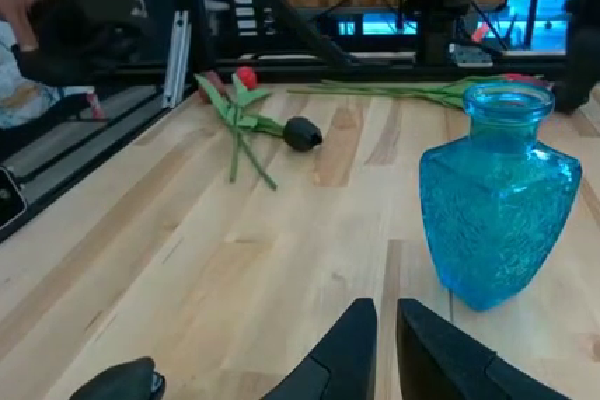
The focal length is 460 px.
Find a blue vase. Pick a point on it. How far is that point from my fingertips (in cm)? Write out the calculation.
Where the fingertips would meet: pixel (395, 321), depth ~ 10.9 cm
Blue vase: pixel (498, 191), depth ~ 22.6 cm
Ahead = object depth - fingertip depth = 22.6 - 10.9 = 11.7 cm
Right of the fingertips ~ 6.3 cm
Down from the fingertips ~ -4.4 cm
Straight-line distance = sqrt(ahead**2 + right**2 + down**2) = sqrt(11.7**2 + 6.3**2 + (-4.4)**2) = 14.0 cm
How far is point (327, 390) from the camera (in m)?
0.063
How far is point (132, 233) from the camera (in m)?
0.377
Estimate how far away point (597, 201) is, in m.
0.371
